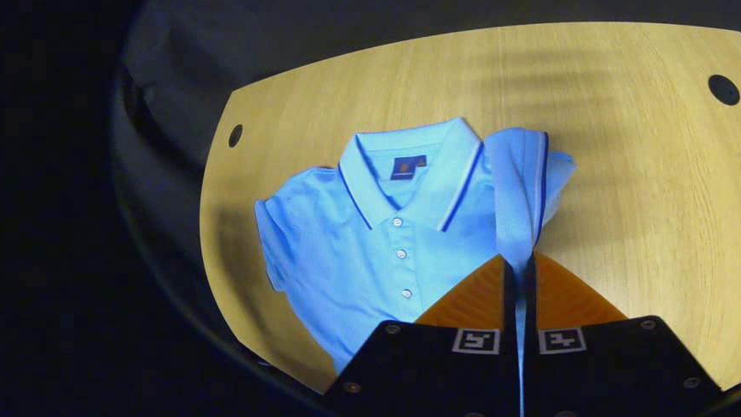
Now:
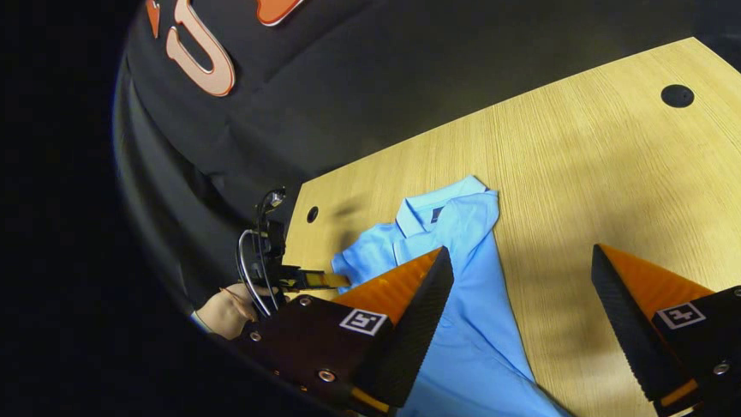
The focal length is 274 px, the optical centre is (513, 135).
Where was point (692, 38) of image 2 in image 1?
[739, 33]
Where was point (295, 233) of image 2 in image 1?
[215, 161]
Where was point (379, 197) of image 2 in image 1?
[318, 125]
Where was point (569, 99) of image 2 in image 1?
[603, 49]
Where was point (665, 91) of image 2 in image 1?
[712, 79]
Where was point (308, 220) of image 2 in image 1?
[230, 143]
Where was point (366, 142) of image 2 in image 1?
[316, 47]
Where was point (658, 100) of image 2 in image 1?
[705, 88]
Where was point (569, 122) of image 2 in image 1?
[602, 78]
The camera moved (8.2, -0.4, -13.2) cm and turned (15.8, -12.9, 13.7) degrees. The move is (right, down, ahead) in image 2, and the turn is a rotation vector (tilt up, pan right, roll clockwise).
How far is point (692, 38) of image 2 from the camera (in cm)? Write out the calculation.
In image 1: (739, 33)
Lens distortion: too large to triangulate
Depth ≈ 43.6 cm
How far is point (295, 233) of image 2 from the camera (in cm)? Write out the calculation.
In image 1: (215, 161)
Lens distortion: too large to triangulate
Depth ≈ 54.4 cm
